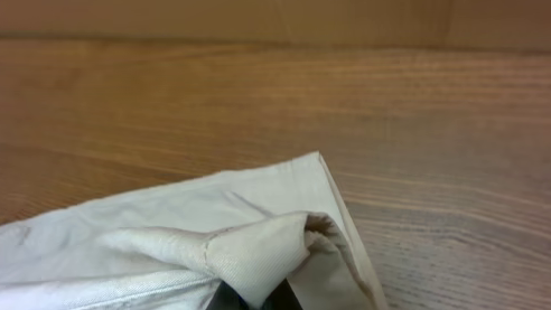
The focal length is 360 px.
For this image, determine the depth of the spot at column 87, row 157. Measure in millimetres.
400 millimeters
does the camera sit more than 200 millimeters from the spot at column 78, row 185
yep
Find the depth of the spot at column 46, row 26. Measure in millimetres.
477 millimeters
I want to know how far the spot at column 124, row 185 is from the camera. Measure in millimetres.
371 millimeters
